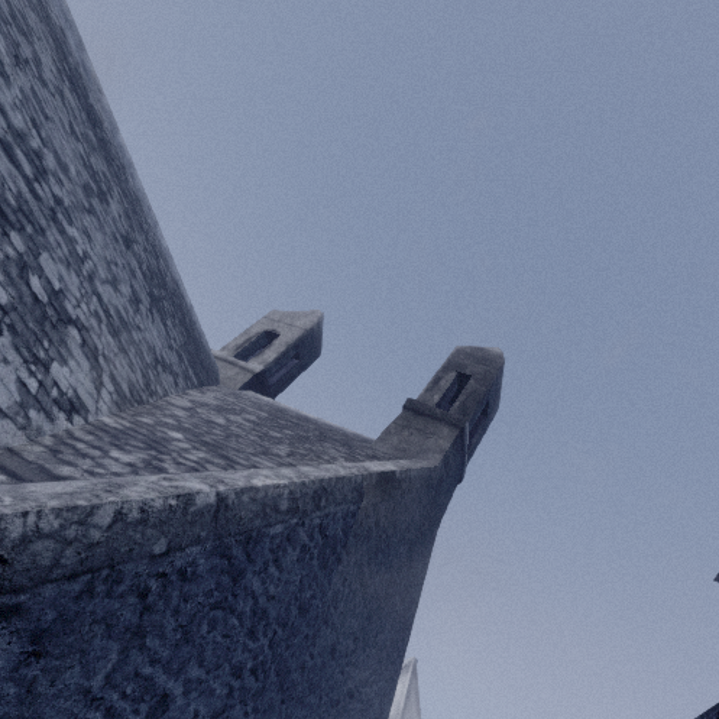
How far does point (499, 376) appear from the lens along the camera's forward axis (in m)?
10.5

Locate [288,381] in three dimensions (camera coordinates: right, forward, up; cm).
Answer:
(-194, 1326, -67)

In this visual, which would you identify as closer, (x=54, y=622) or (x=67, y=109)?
(x=54, y=622)

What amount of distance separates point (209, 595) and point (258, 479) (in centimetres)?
84

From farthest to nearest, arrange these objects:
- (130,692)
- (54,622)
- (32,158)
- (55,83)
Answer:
(55,83) → (32,158) → (130,692) → (54,622)

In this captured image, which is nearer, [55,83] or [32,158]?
[32,158]

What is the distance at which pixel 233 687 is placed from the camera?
12.8 feet

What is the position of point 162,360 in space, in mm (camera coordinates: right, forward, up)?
(-3014, 7485, -60)

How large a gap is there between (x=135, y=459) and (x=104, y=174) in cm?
523

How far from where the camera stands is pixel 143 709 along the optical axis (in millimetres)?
2971

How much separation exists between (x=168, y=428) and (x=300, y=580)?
224 cm

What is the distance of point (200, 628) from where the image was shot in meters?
3.23

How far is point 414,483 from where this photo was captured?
6.84 metres

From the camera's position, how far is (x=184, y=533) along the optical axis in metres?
2.80

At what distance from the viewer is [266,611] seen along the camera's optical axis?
4000 mm

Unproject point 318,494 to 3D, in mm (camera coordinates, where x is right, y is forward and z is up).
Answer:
(-360, 4270, -1263)

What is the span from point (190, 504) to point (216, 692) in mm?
1976

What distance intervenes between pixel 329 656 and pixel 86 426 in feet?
13.6

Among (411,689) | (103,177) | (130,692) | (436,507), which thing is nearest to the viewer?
(130,692)

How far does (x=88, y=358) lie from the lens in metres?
5.02

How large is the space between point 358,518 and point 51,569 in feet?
11.5

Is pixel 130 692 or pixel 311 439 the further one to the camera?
pixel 311 439

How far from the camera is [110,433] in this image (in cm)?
449
